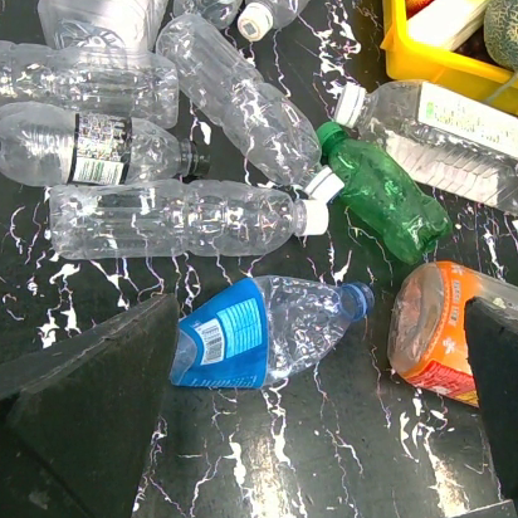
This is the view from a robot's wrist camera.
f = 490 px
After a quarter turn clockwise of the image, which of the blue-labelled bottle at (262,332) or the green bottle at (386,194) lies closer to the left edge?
the blue-labelled bottle
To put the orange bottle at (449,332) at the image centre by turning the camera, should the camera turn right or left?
right
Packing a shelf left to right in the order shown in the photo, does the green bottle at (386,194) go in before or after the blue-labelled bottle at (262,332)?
after
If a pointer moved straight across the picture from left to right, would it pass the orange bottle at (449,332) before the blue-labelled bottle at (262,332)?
no
